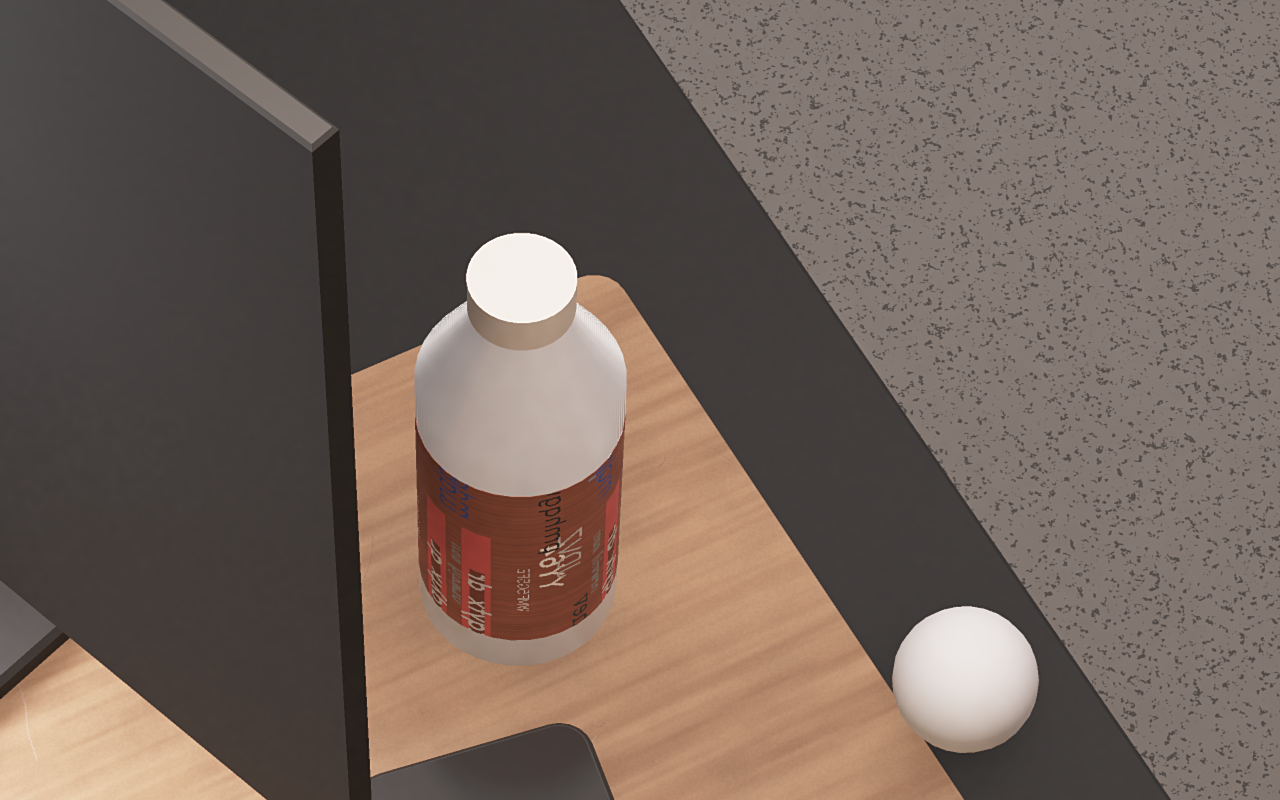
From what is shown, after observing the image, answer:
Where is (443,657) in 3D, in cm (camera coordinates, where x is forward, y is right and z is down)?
(120.7, -5.9, 7.7)

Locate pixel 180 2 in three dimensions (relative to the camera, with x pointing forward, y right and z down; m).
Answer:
(1.346, -0.153, -0.133)

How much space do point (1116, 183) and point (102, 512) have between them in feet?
4.617

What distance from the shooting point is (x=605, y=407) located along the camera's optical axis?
44.15 inches

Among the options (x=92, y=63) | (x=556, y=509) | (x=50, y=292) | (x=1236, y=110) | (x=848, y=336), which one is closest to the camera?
(x=92, y=63)

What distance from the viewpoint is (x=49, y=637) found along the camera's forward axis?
1.196 meters

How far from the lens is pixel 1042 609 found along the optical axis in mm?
2203

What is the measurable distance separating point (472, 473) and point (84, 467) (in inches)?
5.46

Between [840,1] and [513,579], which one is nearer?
[513,579]

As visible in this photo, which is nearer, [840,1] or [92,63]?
[92,63]

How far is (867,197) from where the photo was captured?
2.357m

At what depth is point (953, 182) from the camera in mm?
2365

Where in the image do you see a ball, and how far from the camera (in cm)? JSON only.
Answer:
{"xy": [965, 679], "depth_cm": 116.2}

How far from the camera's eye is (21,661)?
1.191 m

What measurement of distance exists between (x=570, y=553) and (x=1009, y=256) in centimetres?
120.5

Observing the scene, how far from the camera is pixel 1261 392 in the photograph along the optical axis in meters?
2.289

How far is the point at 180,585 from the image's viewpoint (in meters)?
1.029
